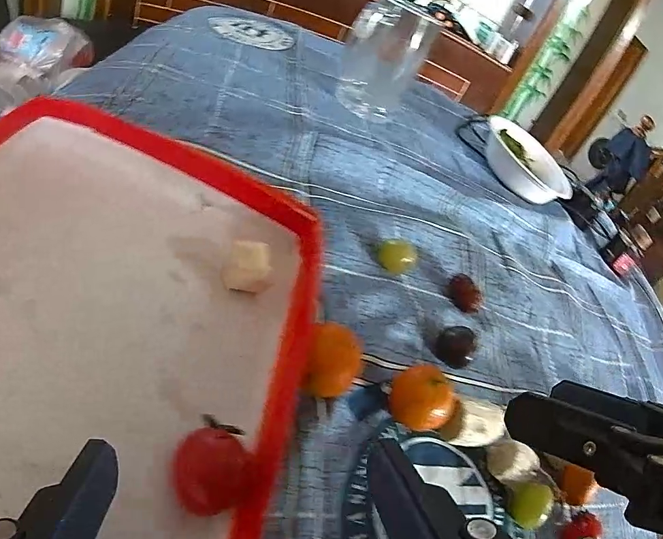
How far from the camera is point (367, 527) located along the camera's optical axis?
16.6 centimetres

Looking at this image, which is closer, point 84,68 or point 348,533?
point 348,533

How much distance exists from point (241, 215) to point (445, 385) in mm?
156

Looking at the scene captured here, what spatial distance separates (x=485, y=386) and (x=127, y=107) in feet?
1.093

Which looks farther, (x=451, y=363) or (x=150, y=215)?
(x=451, y=363)

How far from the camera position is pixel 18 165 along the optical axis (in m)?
0.189

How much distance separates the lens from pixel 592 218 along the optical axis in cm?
60.9

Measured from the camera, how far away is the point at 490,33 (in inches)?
40.77

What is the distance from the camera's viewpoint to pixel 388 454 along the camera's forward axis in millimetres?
103

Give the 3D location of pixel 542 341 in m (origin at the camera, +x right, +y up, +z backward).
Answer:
(0.189, -0.055, -0.333)

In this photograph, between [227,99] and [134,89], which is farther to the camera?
[227,99]

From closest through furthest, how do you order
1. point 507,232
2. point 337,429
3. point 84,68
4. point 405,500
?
1. point 405,500
2. point 337,429
3. point 507,232
4. point 84,68

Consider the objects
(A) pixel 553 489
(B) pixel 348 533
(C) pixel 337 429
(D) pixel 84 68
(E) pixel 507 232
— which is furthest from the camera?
(D) pixel 84 68

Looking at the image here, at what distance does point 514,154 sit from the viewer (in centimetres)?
52.0

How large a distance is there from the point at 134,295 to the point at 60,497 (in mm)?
128

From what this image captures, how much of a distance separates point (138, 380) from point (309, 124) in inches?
12.39

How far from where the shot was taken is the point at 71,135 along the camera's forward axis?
21.7cm

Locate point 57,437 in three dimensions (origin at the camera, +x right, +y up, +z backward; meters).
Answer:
(-0.101, -0.061, -0.123)

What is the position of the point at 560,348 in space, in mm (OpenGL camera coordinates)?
(216, -62, -343)

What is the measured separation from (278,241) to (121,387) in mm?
133

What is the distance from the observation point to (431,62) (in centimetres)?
110.3

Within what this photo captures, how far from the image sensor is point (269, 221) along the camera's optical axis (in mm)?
263

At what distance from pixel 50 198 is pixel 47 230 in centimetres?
2.5
